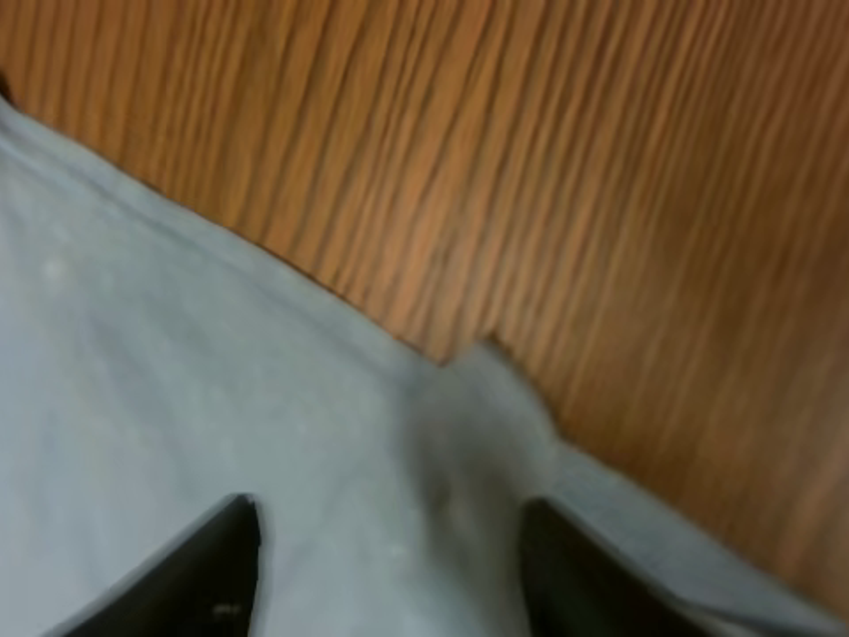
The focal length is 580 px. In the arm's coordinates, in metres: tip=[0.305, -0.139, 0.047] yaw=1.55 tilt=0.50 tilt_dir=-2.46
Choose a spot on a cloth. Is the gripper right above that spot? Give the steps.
Cloth: at (96, 372)
Where the gripper would land: (460, 439)
Offset right in the picture ≈ -0.123 m
Offset up in the picture ≈ 0.009 m
Picture right, in the arm's axes = (cos(yaw), sin(yaw)) = (cos(1.55), sin(1.55)) = (0.021, 1.000)
Picture up, in the arm's axes = (-sin(yaw), cos(yaw)) = (-1.000, 0.021)
Move = offset right × picture right + offset up × picture up = -0.123 × (0.021, 1.000) + 0.009 × (-1.000, 0.021) = (-0.012, -0.123) m
Goal = tip + move = (0.305, -0.139) + (-0.012, -0.123) = (0.293, -0.262) m
Length of the move = √((-0.012)² + (-0.123)²) = 0.124 m
Lined up (within 0.02 m)? 0.124 ≥ 0.02, so no
